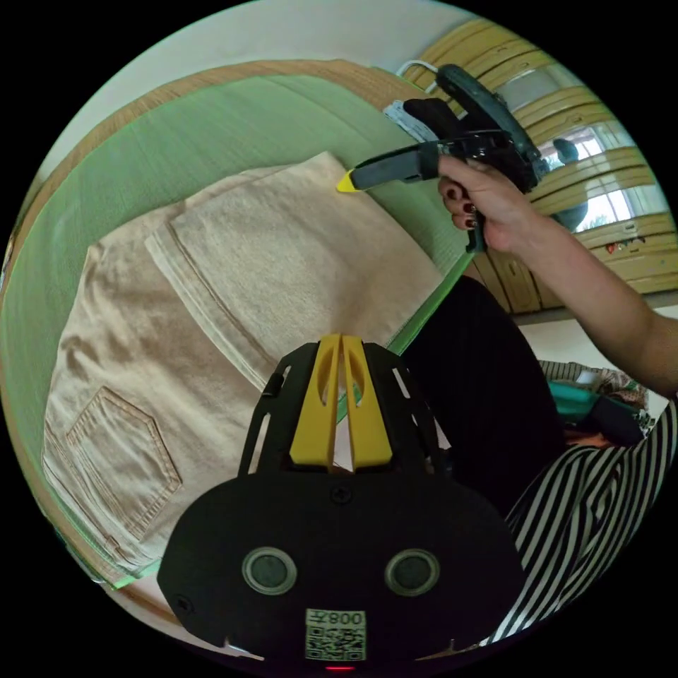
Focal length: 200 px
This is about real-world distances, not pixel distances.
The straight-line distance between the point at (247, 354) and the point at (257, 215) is 18 cm.
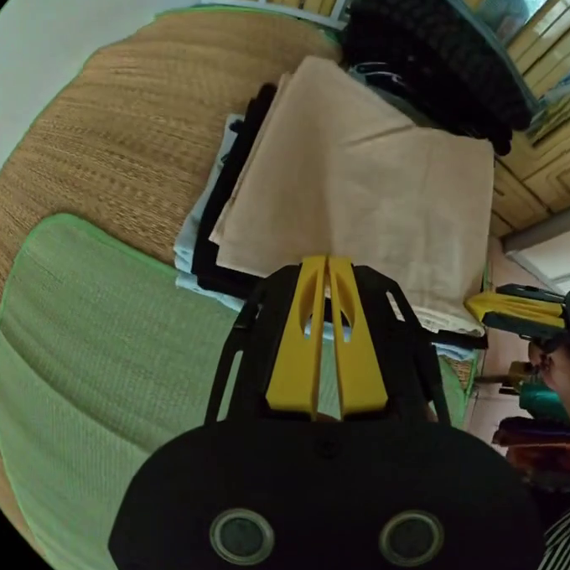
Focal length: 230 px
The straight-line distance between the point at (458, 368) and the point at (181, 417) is 43 cm.
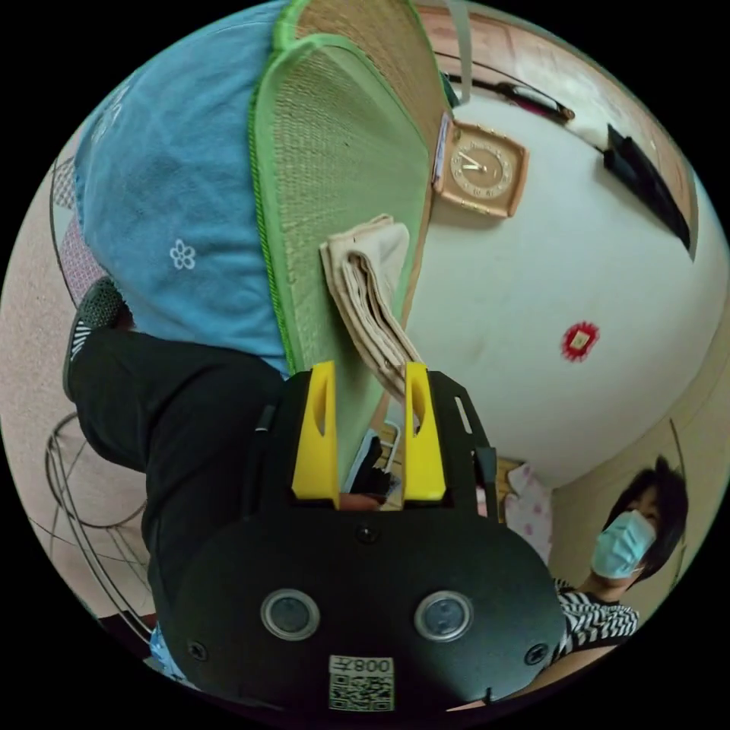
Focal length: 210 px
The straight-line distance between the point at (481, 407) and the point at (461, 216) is 174 cm.
